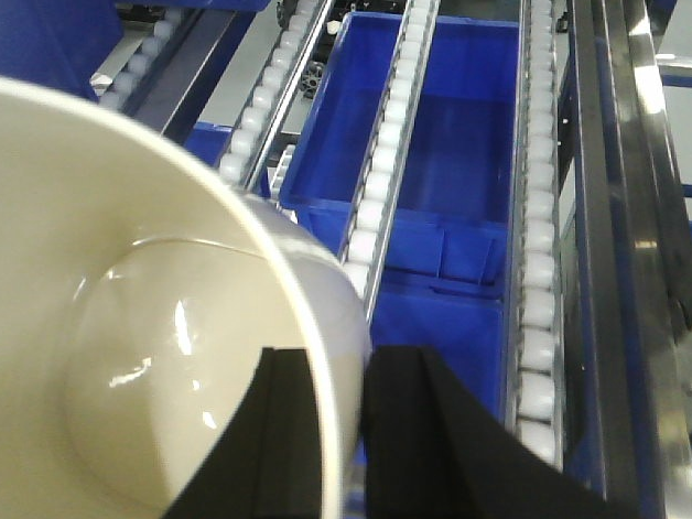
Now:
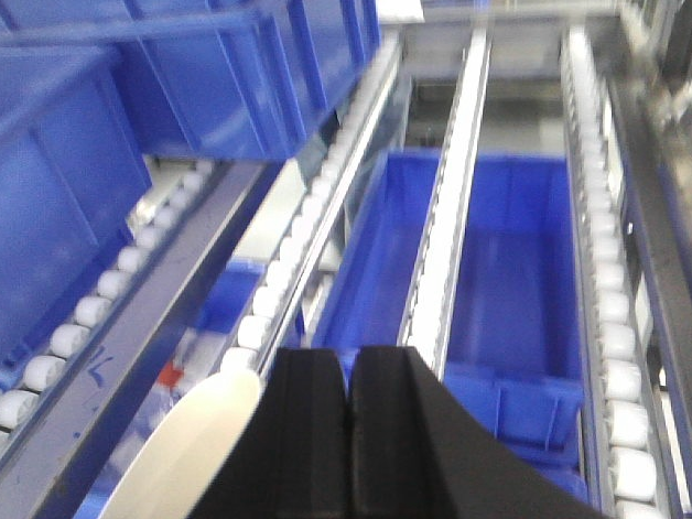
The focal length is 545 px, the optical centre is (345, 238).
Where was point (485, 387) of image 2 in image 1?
[431, 230]
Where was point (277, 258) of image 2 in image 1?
[250, 105]
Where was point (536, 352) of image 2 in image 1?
[477, 207]
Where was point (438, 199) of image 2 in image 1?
[399, 55]
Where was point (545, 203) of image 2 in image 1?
[499, 72]
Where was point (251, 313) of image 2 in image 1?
[230, 151]
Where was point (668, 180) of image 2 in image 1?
[603, 43]
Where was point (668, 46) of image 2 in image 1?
out of view
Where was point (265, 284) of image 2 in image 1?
[240, 127]
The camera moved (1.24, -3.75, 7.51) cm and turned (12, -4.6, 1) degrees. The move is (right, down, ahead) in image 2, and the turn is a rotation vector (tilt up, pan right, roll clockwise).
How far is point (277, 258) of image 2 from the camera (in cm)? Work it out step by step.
Same point in image 1: (250, 105)
Lens distortion: small
With the camera's turn undone = (250, 105) rotated by (-12, 4.6, -1) degrees = (295, 224)
Parallax in y = 224 - 258 = -34 px
Pixels from centre = 224 - 238 = -14 px
Depth = (focal length * move down - pixels from centre * move ahead) / parallax = (545 * (-3.75) - (-14) * 7.51) / (-34) = (-2043.75 - (-105.14)) / (-34) = -1938.61 / (-34) = 57.0 cm
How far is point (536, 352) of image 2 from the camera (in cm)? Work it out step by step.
Same point in image 1: (477, 207)
Lens distortion: small
With the camera's turn undone = (477, 207) rotated by (-12, 4.6, -1) degrees = (526, 320)
Parallax in y = 320 - 352 = -32 px
Pixels from centre = 320 - 238 = 82 px
Depth = (focal length * move down - pixels from centre * move ahead) / parallax = (545 * (-3.75) - 82 * 7.51) / (-32) = (-2043.75 - 615.82) / (-32) = -2659.57 / (-32) = 83.1 cm
